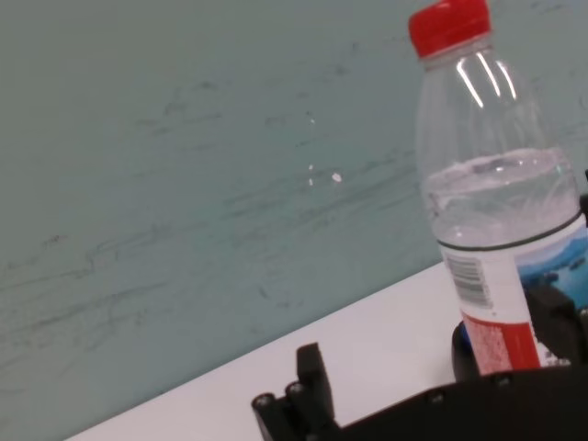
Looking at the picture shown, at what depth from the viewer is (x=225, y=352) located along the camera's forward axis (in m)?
0.51

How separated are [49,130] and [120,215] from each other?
0.09 meters

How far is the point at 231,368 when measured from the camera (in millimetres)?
499

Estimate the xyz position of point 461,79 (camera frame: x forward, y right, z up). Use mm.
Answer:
(233, 67, 63)

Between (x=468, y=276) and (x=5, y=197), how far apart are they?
363 mm

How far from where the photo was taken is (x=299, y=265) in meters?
0.53

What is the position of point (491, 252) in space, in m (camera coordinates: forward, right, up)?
(0.232, 0.080, -0.009)

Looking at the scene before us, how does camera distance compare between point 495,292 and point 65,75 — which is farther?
point 65,75

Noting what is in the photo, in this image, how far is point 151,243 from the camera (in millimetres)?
478

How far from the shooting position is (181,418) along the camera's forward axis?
44.5 centimetres

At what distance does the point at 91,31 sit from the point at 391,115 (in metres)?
0.28

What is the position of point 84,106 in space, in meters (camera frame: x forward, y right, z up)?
(0.447, -0.174, 0.100)

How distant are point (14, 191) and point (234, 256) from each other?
18.6cm

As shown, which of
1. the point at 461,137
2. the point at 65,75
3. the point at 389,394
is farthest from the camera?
the point at 65,75

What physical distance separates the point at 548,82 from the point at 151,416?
514mm

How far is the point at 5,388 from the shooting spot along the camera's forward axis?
17.94 inches

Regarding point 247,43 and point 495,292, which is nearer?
point 495,292

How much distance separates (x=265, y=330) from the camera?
524 millimetres

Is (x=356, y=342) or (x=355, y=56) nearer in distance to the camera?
(x=356, y=342)

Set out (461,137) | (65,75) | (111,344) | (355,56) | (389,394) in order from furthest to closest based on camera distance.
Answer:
(355,56) → (111,344) → (65,75) → (389,394) → (461,137)

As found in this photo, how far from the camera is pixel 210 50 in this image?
47.3 centimetres

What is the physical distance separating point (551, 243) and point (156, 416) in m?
0.36

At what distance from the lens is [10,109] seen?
43.0 cm
